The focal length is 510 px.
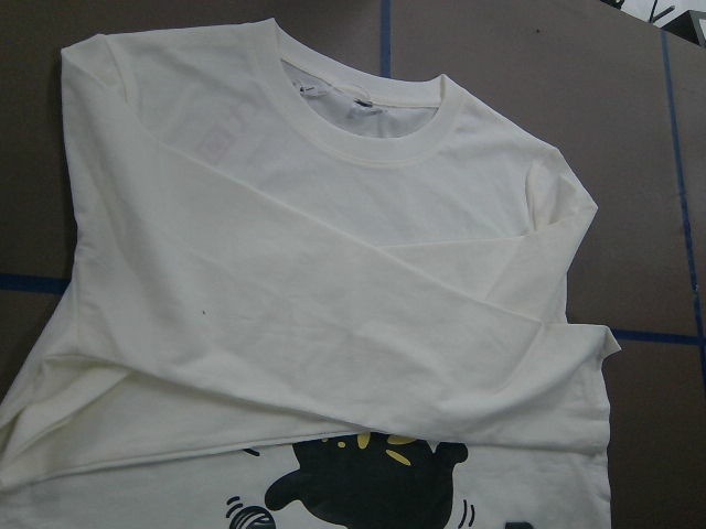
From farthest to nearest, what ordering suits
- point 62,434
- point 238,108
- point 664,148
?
1. point 664,148
2. point 238,108
3. point 62,434

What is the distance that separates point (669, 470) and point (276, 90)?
20.20 inches

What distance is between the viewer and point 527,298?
0.45 metres

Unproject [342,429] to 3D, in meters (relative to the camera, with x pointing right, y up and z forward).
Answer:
(-0.008, -0.118, 0.373)

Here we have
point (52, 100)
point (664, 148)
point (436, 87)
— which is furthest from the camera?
point (664, 148)

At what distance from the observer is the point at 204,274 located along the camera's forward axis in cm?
35.4

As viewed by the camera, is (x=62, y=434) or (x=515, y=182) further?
(x=515, y=182)

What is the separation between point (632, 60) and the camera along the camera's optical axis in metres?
0.62

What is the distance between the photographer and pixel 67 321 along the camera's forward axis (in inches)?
12.38

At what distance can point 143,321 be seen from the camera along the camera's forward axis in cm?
33.1

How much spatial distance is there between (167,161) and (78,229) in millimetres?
75

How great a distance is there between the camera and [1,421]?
28.9cm

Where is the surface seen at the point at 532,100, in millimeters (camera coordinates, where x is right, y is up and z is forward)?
(184, 172, 530)

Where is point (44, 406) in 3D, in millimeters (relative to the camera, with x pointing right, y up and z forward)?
(-180, -81, 297)

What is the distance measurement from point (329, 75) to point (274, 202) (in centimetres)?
12.6

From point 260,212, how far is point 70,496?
0.710ft

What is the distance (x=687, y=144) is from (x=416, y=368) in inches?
19.08

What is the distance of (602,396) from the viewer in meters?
0.47

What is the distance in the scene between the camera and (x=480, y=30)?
51.8cm

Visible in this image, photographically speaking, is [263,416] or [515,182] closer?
[263,416]

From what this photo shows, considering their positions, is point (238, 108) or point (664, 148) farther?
point (664, 148)

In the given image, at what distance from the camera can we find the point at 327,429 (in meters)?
0.37

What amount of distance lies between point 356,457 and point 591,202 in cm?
32.4
